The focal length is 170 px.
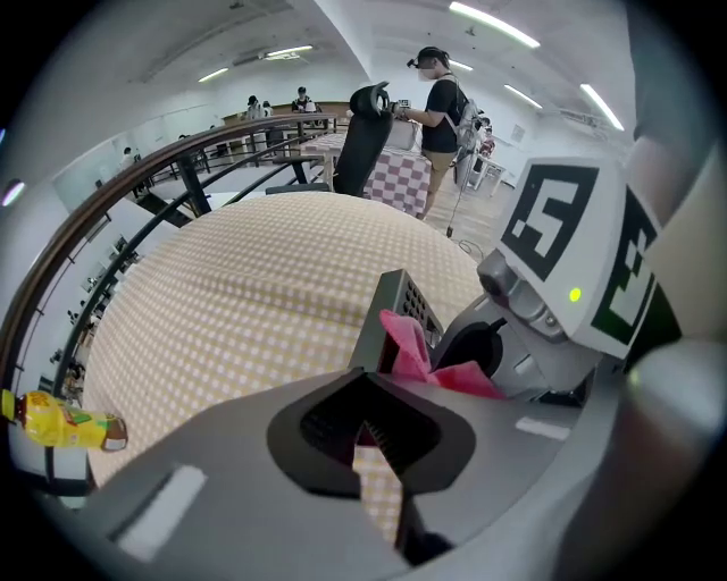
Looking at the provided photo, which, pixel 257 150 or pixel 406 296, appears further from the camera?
pixel 257 150

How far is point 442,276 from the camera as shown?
0.386 meters

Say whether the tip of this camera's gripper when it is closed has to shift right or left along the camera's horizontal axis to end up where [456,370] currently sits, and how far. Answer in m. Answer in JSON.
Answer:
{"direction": "right", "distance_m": 0.059}

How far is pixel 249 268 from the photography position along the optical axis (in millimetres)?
335

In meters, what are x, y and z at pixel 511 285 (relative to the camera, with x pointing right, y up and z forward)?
(0.090, 0.002, 0.086)

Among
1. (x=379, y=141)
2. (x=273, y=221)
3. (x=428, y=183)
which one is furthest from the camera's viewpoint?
(x=428, y=183)

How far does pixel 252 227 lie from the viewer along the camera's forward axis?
0.417 meters

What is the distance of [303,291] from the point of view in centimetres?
31.6

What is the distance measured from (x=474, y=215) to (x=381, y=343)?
3.450 metres

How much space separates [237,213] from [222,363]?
465mm

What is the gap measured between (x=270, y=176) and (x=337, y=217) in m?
1.289

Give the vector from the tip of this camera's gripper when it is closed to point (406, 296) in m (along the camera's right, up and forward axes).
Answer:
(0.039, 0.044, 0.077)

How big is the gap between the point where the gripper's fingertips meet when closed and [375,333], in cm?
4.7

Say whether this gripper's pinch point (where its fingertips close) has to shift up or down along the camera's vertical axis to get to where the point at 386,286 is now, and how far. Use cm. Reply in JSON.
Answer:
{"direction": "up", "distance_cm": 5.6}

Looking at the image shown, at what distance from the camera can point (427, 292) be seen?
0.352 m

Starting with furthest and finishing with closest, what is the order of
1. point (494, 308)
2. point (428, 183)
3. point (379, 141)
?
point (428, 183) → point (379, 141) → point (494, 308)

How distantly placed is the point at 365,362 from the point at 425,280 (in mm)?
276

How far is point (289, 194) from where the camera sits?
0.537 metres

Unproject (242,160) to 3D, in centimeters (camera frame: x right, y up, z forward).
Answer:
(-81.7, 86.5, 84.8)

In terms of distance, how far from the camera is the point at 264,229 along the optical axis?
0.413 metres

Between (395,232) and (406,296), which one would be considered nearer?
(406,296)

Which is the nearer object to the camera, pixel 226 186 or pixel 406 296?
pixel 406 296

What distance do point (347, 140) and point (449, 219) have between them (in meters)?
2.044

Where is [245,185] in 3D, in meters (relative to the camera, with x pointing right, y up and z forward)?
(-2.454, 2.152, 2.834)

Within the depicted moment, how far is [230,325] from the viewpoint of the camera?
260mm

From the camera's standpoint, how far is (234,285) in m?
0.308

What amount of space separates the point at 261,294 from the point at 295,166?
1.204m
